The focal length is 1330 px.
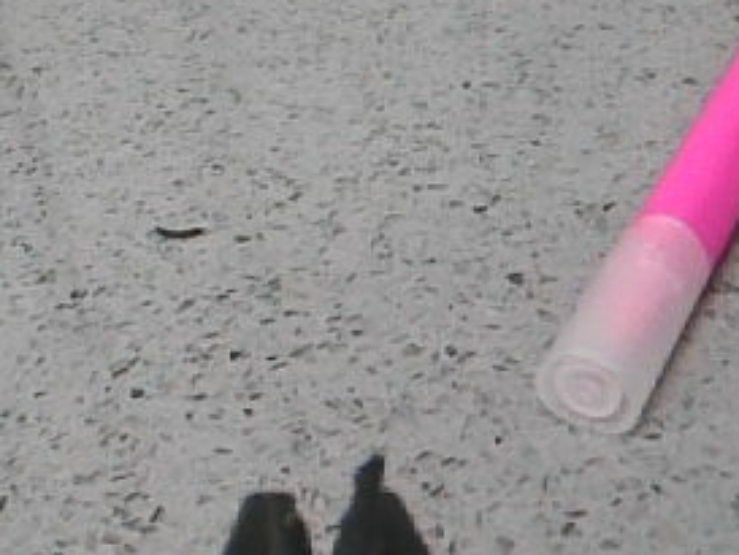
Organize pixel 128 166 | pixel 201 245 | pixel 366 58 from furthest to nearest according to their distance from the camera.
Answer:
pixel 366 58 > pixel 128 166 > pixel 201 245

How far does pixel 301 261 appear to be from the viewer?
0.242 metres

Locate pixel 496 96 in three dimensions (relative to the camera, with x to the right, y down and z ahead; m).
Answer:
(0.027, -0.038, 0.280)

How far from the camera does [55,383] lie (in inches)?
8.82

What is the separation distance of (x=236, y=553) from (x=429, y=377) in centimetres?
11.4

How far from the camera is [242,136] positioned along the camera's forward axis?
0.282 meters

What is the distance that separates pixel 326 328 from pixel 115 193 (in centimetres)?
6.9

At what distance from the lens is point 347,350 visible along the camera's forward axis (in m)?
0.220

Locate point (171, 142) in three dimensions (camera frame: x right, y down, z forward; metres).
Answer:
(-0.043, -0.029, 0.284)

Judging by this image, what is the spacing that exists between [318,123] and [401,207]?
40 mm

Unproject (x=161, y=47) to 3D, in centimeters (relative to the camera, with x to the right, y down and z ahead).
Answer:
(-5.1, -5.7, 32.4)

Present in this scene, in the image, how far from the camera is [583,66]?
28.5 cm

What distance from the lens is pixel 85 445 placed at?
0.689ft

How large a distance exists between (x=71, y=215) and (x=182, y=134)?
3.4 centimetres

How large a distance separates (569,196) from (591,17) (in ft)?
0.237

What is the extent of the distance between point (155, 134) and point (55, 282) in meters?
0.054

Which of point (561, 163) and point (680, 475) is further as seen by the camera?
point (561, 163)

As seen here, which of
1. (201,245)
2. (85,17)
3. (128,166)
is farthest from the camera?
(85,17)

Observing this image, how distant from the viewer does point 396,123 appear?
0.278 m

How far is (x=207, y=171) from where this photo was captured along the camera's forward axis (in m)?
0.273

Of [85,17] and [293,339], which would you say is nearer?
[293,339]

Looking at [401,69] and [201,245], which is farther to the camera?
[401,69]

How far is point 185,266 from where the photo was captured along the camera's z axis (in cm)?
24.6
